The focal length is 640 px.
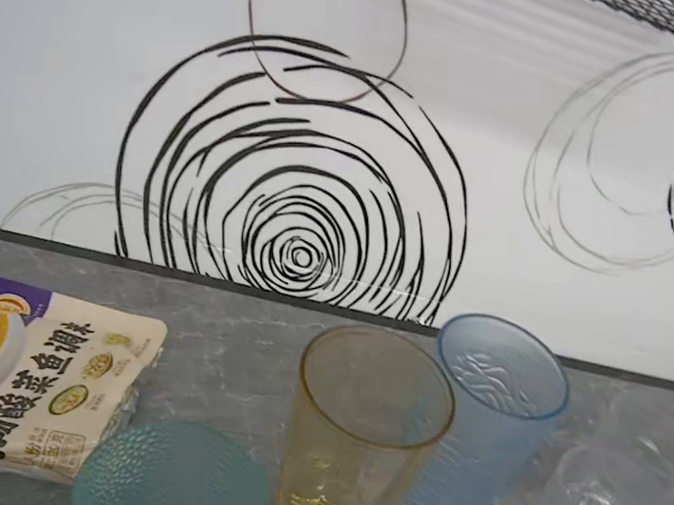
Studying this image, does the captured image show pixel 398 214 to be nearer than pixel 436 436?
No

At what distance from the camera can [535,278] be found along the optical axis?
2.064 feet

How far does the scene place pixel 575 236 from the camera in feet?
1.991

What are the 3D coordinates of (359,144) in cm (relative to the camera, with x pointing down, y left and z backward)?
(-8.1, -2.2, -56.9)

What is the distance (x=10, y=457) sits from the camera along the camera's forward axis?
365 millimetres

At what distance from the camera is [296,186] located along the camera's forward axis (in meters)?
0.586

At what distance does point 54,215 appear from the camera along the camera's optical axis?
0.590 metres

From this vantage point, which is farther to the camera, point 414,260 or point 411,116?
point 414,260

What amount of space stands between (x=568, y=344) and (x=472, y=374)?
0.341 metres

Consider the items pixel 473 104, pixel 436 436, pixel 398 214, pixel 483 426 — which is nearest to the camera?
pixel 436 436

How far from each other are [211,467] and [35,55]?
0.375m

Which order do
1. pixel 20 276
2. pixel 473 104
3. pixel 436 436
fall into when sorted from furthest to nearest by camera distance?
pixel 473 104 → pixel 20 276 → pixel 436 436

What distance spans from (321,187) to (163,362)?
7.95 inches

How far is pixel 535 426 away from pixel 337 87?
0.316m

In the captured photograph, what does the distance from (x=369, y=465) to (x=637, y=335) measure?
47.2cm

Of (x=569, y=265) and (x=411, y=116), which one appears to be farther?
(x=569, y=265)

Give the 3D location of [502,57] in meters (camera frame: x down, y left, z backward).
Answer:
(-0.140, -0.133, -0.532)

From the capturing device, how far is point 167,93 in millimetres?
550

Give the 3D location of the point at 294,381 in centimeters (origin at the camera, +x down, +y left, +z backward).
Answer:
(9.8, 3.3, -50.5)

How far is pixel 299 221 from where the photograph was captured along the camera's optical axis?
1.971ft

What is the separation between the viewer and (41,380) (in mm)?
415

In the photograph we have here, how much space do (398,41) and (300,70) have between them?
7.9cm

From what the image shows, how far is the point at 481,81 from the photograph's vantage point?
54.2 centimetres
